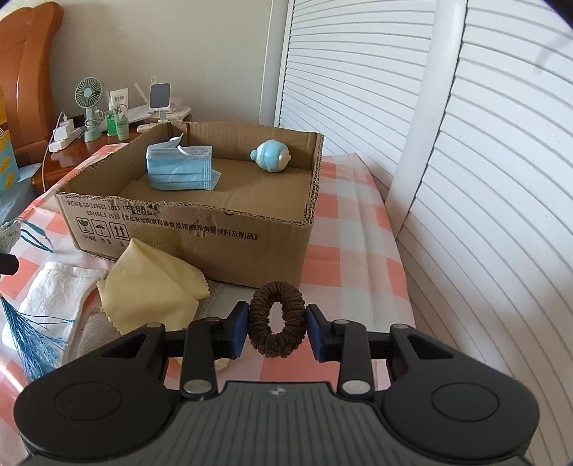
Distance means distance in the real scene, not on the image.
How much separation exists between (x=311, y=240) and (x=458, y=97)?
0.248 meters

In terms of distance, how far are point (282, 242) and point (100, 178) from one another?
9.50 inches

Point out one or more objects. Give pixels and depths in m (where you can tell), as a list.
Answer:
- cardboard box (200,230): 0.195 m
- brown scrunchie (277,320)

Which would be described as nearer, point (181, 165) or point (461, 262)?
point (461, 262)

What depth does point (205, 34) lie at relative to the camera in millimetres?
748

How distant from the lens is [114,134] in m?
0.684

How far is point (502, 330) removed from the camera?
0.677 feet

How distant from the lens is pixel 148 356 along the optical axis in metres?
0.062

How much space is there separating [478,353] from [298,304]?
10.48 inches

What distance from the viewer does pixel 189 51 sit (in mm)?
773

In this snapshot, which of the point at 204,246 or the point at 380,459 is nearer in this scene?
the point at 380,459

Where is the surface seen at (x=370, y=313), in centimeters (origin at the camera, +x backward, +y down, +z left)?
(-22.2, 7.0, -7.5)

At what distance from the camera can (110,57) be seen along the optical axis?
2.186 ft

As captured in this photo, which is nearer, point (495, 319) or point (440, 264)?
point (495, 319)

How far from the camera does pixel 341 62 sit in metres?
0.522

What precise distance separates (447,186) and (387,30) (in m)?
0.316

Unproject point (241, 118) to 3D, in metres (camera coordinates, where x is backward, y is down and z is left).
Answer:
(-1.013, -0.466, 0.177)

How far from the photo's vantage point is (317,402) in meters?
0.050
